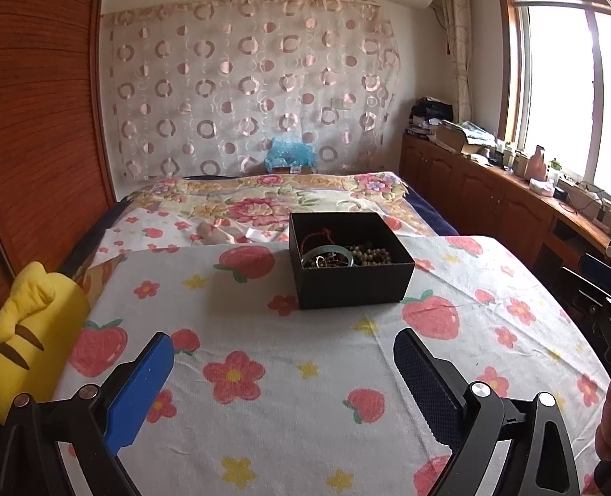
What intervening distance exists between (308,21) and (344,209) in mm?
1555

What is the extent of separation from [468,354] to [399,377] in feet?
0.300

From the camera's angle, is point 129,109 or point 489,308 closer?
point 489,308

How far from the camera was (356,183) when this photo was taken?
1.448 m

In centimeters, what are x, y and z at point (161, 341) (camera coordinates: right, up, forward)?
(-5.7, -3.7, 9.4)

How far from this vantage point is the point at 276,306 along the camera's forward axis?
0.299 meters

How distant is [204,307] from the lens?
287 mm

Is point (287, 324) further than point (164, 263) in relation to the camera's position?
No

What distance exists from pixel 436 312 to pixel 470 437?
28.0 cm

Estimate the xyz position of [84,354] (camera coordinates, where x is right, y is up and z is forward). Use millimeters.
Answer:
(-231, -112, 204)

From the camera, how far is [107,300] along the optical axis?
276mm

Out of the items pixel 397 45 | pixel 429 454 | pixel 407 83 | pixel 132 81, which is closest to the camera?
pixel 429 454

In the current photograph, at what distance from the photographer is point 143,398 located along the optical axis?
0.235 ft

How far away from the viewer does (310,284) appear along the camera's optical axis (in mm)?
276

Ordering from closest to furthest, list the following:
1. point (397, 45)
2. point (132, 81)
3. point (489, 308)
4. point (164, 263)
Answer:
point (489, 308), point (164, 263), point (132, 81), point (397, 45)

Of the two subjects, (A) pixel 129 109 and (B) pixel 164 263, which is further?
(A) pixel 129 109

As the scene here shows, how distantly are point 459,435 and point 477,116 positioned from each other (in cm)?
237.3

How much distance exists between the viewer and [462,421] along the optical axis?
57mm

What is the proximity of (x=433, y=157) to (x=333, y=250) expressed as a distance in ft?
6.089

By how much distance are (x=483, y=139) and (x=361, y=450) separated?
1.928 m

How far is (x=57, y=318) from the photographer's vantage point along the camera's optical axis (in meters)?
0.350

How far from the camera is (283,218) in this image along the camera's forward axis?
3.579 feet

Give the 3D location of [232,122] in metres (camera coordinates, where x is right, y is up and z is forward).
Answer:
(-0.530, 0.944, 1.854)
